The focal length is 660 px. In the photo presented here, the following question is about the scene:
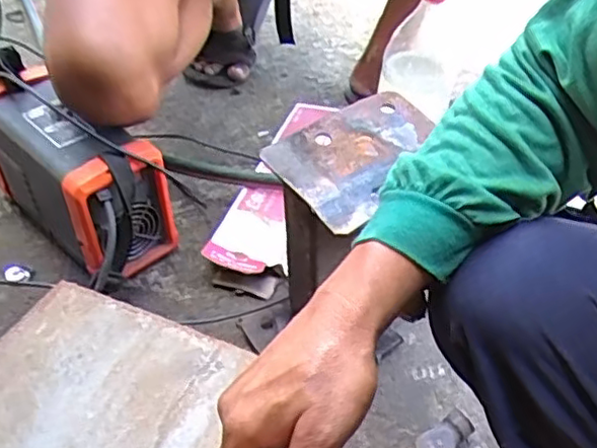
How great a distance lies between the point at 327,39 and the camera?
1.435 meters

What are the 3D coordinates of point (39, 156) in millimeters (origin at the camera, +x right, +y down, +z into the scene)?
(-297, -77, 804)

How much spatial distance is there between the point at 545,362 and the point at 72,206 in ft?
1.865

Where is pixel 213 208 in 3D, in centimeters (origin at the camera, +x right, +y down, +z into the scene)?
(-11.9, -2.2, 95.7)

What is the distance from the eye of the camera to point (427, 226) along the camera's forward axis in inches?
14.91

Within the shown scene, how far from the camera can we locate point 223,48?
122.3 cm

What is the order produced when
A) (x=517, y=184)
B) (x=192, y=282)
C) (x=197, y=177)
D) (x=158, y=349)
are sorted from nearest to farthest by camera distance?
(x=517, y=184) < (x=158, y=349) < (x=192, y=282) < (x=197, y=177)

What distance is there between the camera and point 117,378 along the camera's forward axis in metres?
0.585

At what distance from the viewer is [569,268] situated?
368 millimetres

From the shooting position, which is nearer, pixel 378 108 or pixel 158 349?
pixel 158 349

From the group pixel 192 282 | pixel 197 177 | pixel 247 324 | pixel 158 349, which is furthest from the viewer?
pixel 197 177

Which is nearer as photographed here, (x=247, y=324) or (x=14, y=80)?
(x=247, y=324)

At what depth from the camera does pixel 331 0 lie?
5.075ft

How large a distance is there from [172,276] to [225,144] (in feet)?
1.010

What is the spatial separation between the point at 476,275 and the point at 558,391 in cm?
8.2

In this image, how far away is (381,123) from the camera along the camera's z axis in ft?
2.168

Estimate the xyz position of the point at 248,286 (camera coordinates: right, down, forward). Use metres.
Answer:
(-0.061, 0.078, 0.834)

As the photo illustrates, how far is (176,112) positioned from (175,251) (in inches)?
14.22

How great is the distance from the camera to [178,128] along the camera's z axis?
1.158 meters

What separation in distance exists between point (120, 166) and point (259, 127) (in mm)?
400

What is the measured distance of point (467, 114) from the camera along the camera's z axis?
1.346ft

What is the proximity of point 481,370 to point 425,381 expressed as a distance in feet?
1.215
